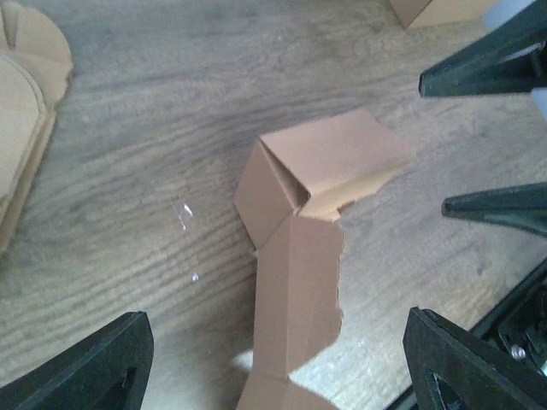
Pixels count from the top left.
(1) Is the point at (162,180) more remote from the camera than the box near (325,166)?
Solution: Yes.
(2) Where along the depth axis is the point at (282,293), counting from the camera? Give it in inches.
Solution: 8.7
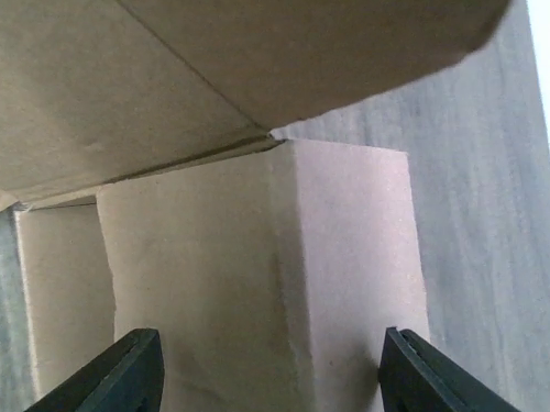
(3) Is the point at (547,401) more remote from the camera than the point at (251,212)?
Solution: Yes.
(4) Where along the depth axis is the box near (266,300), counting from the camera? Give it in inches.
Solution: 3.1
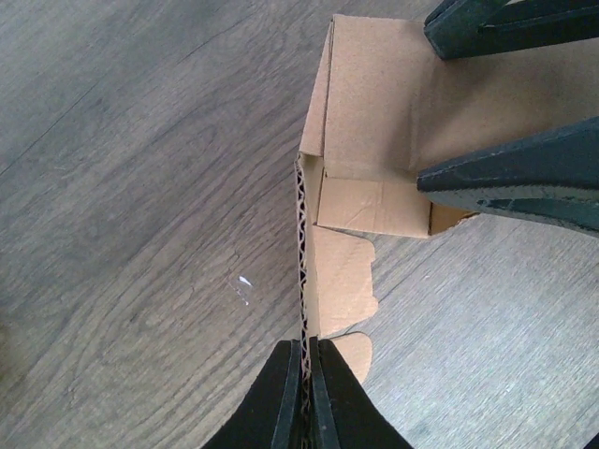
(5) Is the point at (191,343) more remote from the camera than the box floor near (374,104)?
Solution: Yes.
(6) Where along the depth axis is the point at (522,128), counting from the camera? Give it in inches.
Solution: 4.4
